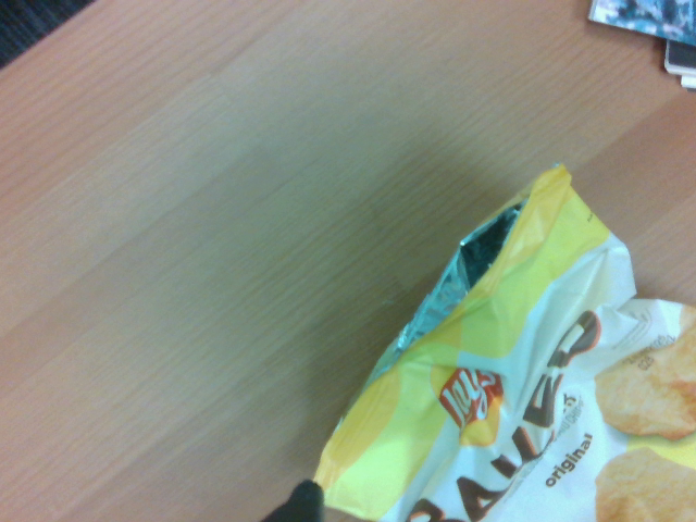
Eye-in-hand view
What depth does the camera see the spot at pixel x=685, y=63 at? ~217 millimetres.
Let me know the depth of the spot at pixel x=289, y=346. ~220 millimetres.
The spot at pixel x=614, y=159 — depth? ~224 millimetres.
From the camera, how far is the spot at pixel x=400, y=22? ~222 millimetres.
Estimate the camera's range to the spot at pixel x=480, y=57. ~223 millimetres.
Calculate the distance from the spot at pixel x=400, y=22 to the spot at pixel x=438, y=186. ~57 millimetres.
